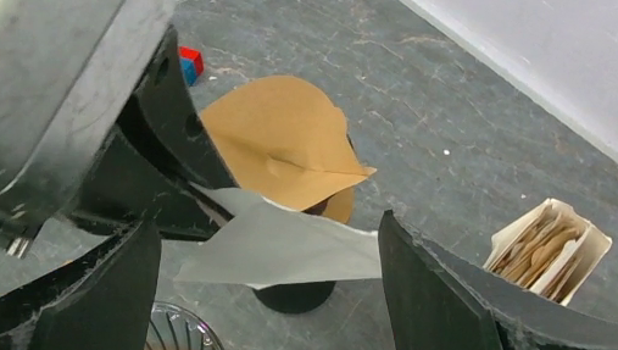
Pixel (265, 317) is at a depth of 0.519 m.
Comparing pixel (50, 127) and the brown filter at pixel (285, 137), the smaller distance from the camera belongs to pixel (50, 127).
Between pixel (382, 100) and pixel (241, 312), the one more in the foreground is pixel (241, 312).
In camera coordinates, pixel (16, 323) has a depth of 0.073 m.
The segment joining pixel (16, 323) and the brown filter at pixel (285, 137) has a length of 0.328 m.
